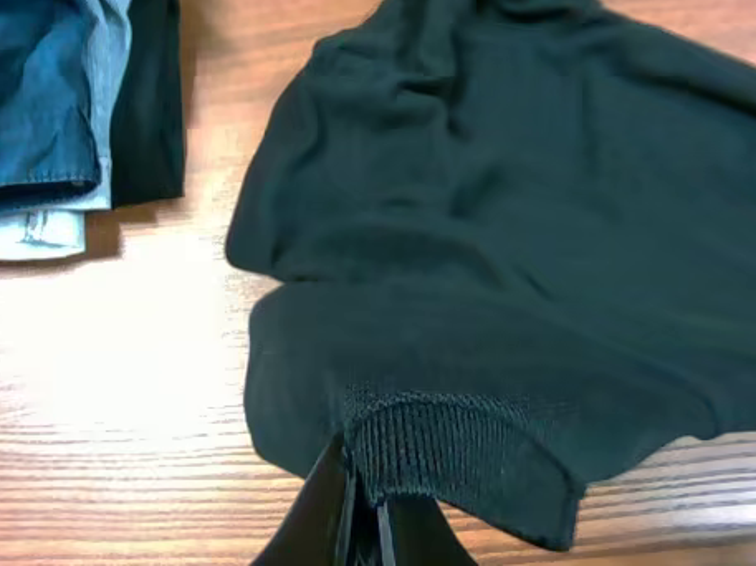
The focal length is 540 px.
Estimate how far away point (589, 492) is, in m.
0.351
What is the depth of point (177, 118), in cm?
39.8
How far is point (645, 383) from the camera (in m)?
0.344
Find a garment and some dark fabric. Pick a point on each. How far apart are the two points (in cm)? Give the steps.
Garment: at (566, 217), depth ≈ 37.9 cm
Dark fabric: at (148, 133), depth ≈ 37.2 cm
Difference in the image plane ≈ 29.9 cm
Depth difference = 37.9 − 37.2 = 0.7 cm
Total distance = √(difference in the image plane² + depth difference²) = √(29.9² + 0.7²) = 29.9 cm
